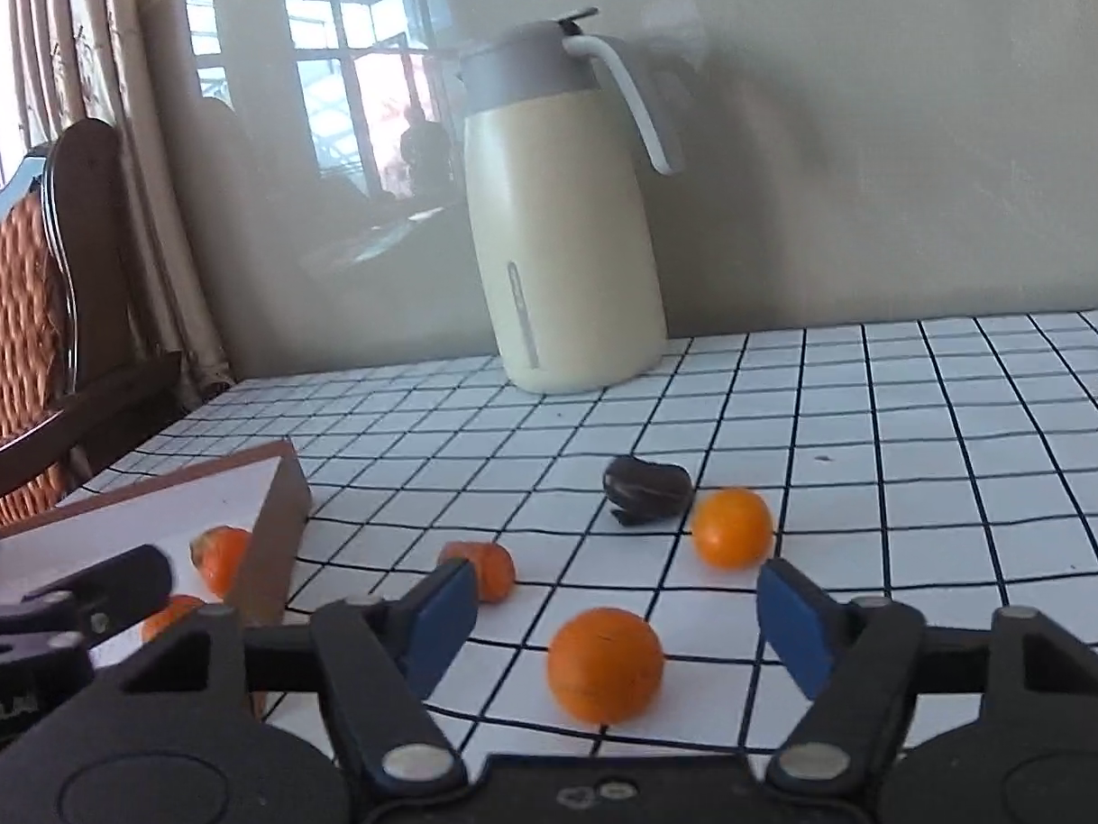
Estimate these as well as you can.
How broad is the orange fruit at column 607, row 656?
3.8 cm, roughly.
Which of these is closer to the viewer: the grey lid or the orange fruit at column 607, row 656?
The orange fruit is nearer the lens.
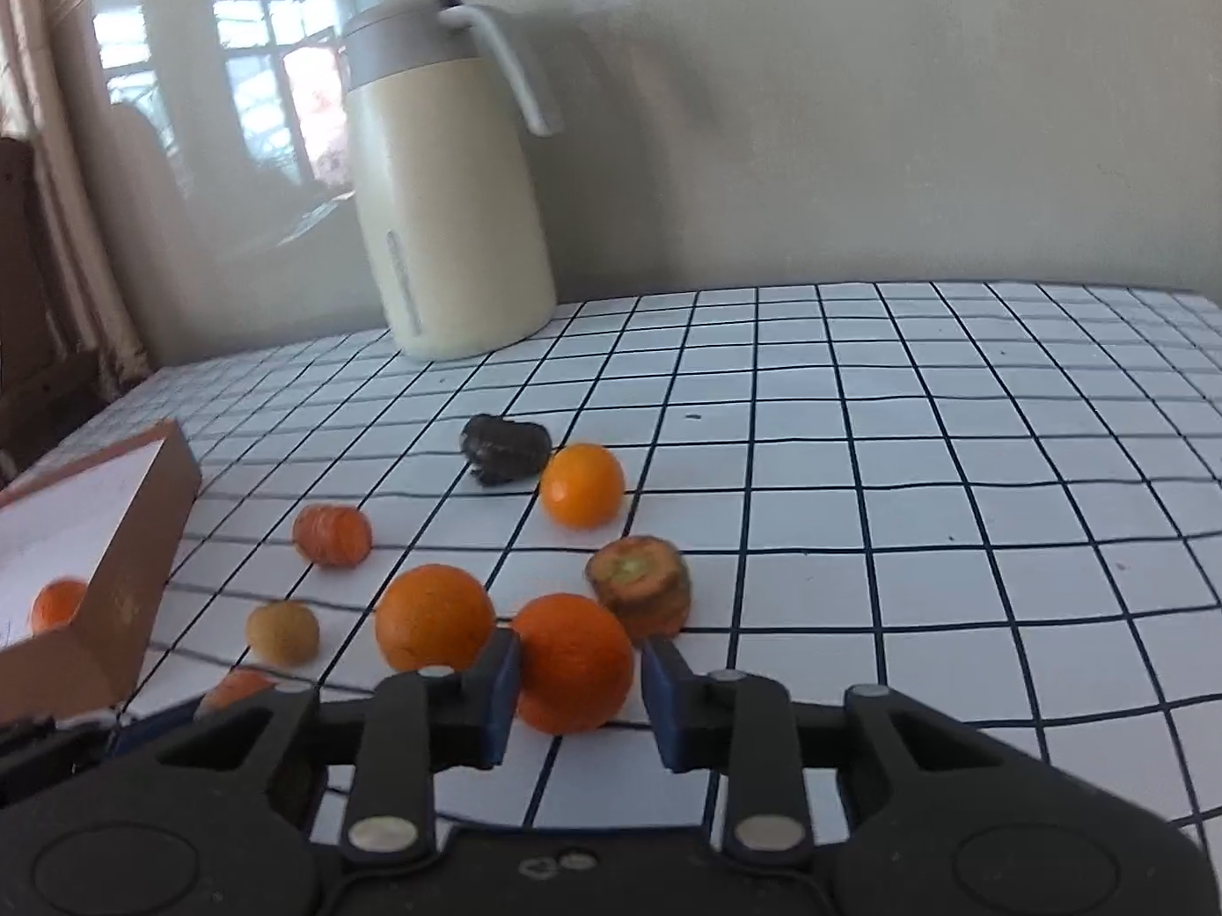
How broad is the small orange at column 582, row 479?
3.4 cm, roughly.
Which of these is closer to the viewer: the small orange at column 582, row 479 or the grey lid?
The small orange is nearer the lens.
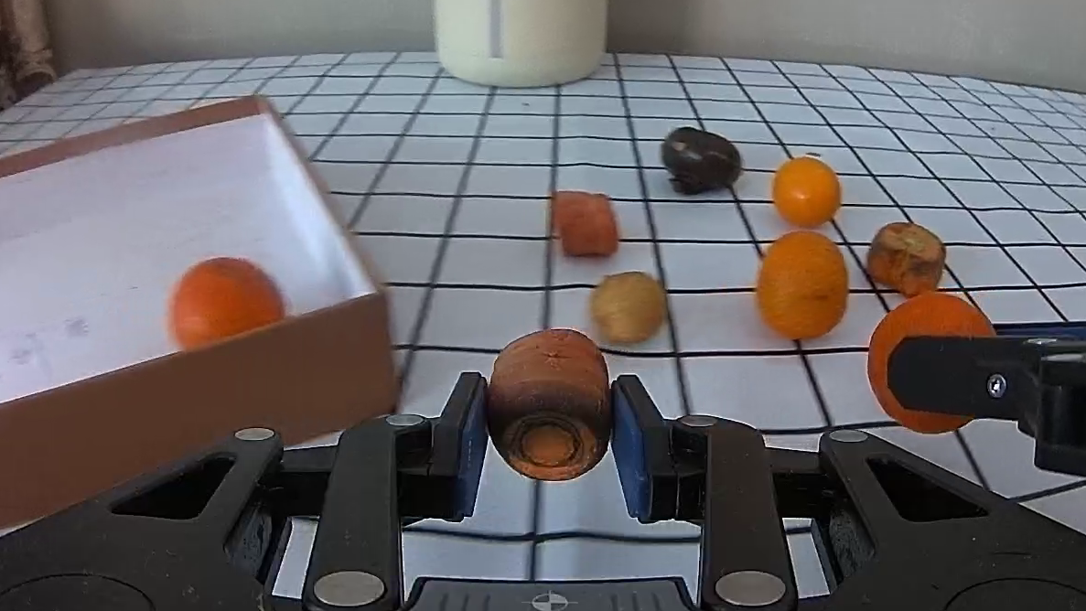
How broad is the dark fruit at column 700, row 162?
3.8 cm, roughly.
